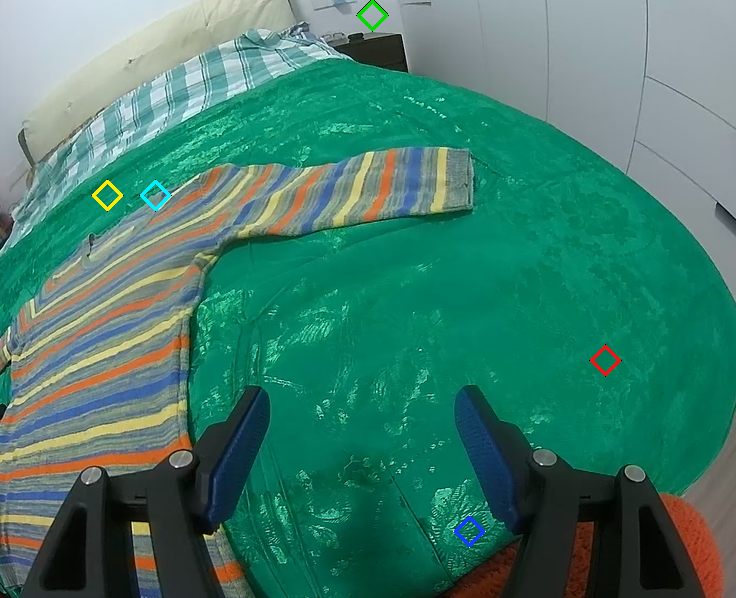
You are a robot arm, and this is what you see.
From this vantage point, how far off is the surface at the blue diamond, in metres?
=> around 0.134 m
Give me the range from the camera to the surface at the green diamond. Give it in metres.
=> around 1.493 m
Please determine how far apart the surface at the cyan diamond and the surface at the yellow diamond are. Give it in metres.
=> around 0.301 m
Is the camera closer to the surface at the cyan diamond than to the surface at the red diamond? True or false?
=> false
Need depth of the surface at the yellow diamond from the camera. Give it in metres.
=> around 0.568 m
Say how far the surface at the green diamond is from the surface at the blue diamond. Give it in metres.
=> around 2.283 m
